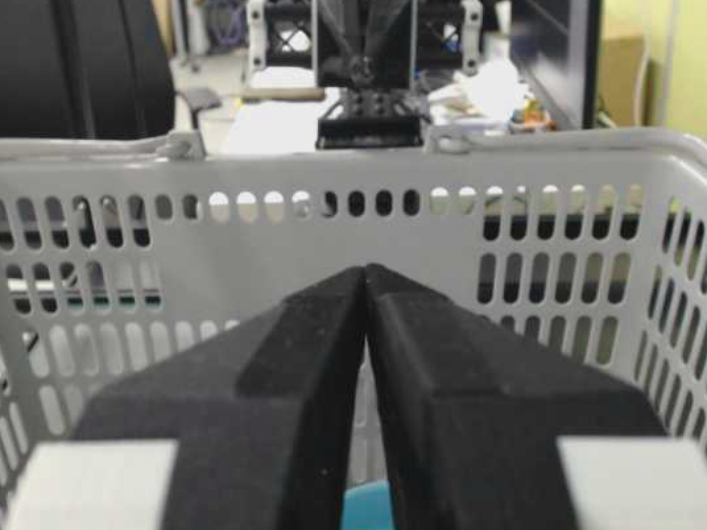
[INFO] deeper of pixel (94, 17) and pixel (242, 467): pixel (94, 17)
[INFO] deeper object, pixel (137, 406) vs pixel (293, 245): pixel (293, 245)
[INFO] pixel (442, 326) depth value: 111mm
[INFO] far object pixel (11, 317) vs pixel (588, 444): pixel (11, 317)
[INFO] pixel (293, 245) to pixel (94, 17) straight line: 1219mm
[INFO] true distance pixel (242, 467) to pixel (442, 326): 41mm
